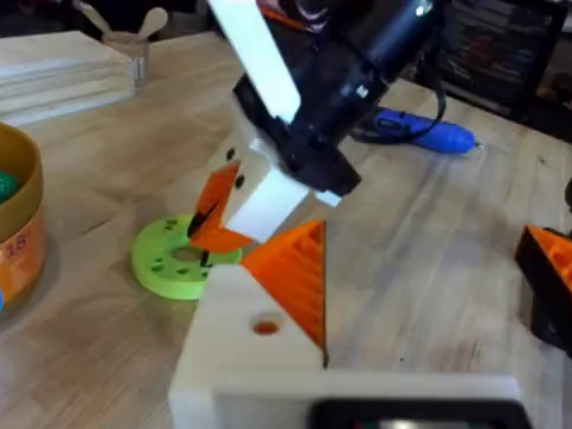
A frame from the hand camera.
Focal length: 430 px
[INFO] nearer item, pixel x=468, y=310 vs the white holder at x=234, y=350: white holder at x=234, y=350
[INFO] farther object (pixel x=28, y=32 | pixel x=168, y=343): pixel x=28, y=32
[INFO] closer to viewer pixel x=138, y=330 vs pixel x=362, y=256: pixel x=138, y=330
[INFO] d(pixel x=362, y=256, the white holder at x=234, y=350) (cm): 34.1
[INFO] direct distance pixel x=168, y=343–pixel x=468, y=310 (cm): 26.8
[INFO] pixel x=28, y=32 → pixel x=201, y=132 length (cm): 268.3
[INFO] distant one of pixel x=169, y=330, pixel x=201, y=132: pixel x=201, y=132
